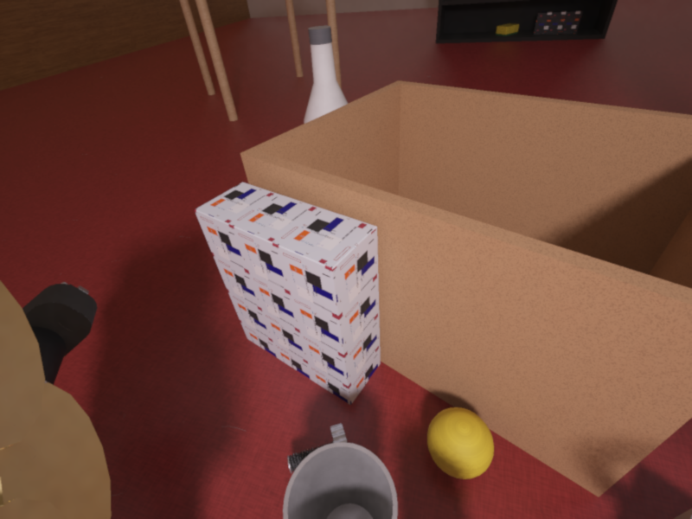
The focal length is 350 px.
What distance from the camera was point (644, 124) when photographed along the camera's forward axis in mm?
371

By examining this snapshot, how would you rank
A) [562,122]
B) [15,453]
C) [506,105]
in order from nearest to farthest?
[15,453] → [562,122] → [506,105]

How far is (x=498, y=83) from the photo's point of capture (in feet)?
4.030

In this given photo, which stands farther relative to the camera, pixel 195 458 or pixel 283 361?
pixel 283 361

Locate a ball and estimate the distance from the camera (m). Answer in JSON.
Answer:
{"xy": [460, 443], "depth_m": 0.291}

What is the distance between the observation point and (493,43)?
5.705ft

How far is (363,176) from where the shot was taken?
0.535 meters

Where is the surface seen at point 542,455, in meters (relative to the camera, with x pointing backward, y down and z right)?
(-0.319, 0.177, 0.177)

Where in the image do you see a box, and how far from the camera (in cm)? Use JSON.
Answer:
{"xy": [300, 283], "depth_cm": 29.2}

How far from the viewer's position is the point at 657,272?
15.85 inches

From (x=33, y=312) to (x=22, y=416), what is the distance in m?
0.159

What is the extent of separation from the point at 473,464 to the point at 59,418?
290mm

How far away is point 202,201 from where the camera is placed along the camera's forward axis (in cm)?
74.8

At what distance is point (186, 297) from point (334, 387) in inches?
11.08

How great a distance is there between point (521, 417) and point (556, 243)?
0.291m

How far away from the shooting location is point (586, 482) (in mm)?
300

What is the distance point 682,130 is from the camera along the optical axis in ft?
1.165

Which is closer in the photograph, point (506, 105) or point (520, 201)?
point (506, 105)

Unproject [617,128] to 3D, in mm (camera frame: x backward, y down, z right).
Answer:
(-388, -144, 298)
